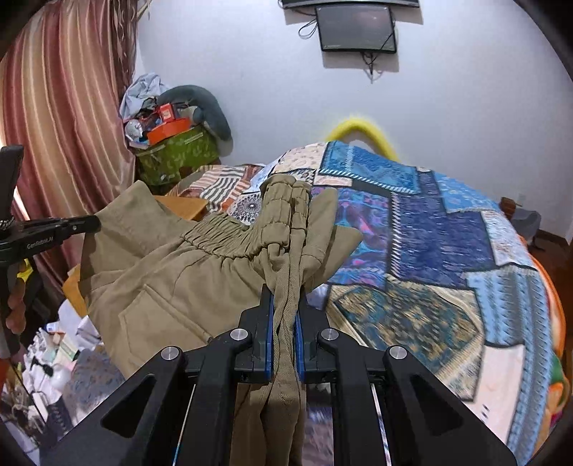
Locate the patchwork quilt with one point. column 429, row 250
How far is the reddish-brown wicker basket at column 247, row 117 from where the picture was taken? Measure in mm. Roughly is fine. No reddish-brown wicker basket visible.
Depth-wise, point column 369, row 133 or point column 383, row 273: which comes first? point column 383, row 273
